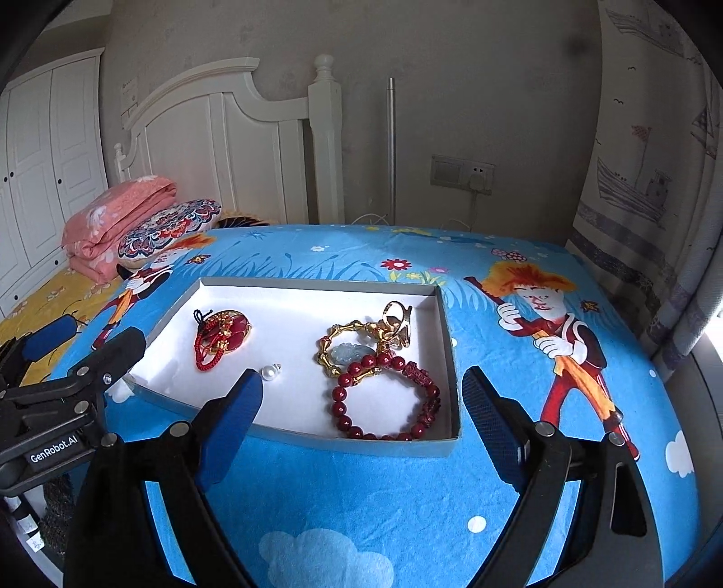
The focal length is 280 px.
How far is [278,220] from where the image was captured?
2.988 ft

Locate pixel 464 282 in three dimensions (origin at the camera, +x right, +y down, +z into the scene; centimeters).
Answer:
(13.3, -2.2, 35.3)

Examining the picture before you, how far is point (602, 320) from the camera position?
278 mm

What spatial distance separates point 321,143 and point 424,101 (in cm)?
31.6

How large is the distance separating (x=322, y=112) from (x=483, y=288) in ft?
2.146

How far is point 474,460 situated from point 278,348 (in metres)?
0.200

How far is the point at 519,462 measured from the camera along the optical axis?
0.197ft

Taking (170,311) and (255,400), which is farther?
(170,311)

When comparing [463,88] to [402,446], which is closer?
[402,446]

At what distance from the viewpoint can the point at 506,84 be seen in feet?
1.637

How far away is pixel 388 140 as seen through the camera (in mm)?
631

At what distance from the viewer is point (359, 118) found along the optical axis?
694mm

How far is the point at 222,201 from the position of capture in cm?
96.9

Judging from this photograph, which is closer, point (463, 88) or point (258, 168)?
point (463, 88)

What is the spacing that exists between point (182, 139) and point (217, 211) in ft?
1.681

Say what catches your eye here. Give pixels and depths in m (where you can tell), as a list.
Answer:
- shallow grey box (445, 446): 0.155 m
- gold ring charm (398, 317)
- blue cartoon sheet (407, 511): 0.141 m
- gold bracelet (325, 358)
- dark red bead bracelet (384, 398)

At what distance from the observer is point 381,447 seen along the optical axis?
160 millimetres

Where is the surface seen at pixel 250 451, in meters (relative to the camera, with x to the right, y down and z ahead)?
(-0.086, 0.115, 0.176)
